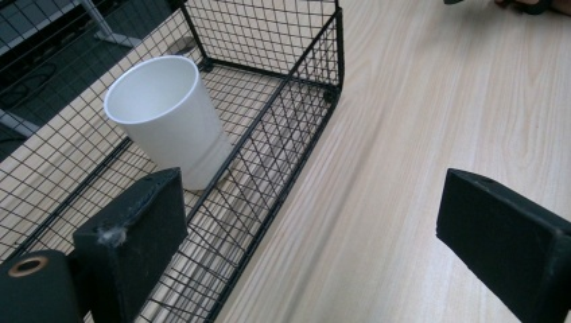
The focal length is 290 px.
(1) Now find how far point (x=401, y=135) is from point (x=42, y=233). (Unit: inches) Number only.
Solution: 14.6
(2) Tell me the distance from the camera to the cup at (x=167, y=113). (Unit: inches) Number only.
Solution: 7.6
(3) From the cup at (x=167, y=113), how far is point (x=265, y=193)? (Unit: inches) Number only.
Solution: 4.6
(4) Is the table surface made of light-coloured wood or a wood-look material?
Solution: Yes, it has a pale wood grain.
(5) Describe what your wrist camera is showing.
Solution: Your two black gripper fingers are open above a pale wood-grain table, with a black wire basket holding a white cup on the left.
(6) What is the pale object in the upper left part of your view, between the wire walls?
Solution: It is a white cup.
